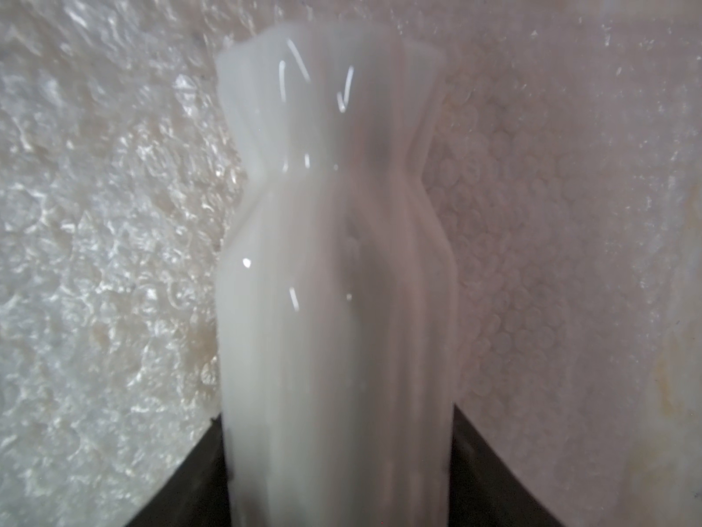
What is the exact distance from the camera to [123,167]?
83mm

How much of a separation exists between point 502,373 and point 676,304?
0.136m

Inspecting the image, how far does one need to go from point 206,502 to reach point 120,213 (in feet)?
0.251

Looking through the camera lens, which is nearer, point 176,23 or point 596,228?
point 176,23

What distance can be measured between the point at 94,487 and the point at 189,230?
0.088 meters

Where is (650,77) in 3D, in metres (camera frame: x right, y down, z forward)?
(0.146, -0.085, 0.151)

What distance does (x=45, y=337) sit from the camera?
0.084 meters

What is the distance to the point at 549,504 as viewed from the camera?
0.619 feet

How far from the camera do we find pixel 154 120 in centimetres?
8.4

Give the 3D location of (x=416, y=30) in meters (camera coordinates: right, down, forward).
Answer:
(0.023, -0.078, 0.106)

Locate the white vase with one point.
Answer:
(337, 297)

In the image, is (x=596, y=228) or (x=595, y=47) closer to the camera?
(x=595, y=47)

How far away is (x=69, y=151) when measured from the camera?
78 millimetres

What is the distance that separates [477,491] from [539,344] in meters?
0.115

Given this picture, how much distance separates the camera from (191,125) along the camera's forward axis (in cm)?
8.7

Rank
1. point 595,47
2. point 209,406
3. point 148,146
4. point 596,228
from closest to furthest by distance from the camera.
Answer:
point 148,146, point 209,406, point 595,47, point 596,228

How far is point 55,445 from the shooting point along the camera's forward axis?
9.0 cm

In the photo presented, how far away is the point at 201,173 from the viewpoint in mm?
91
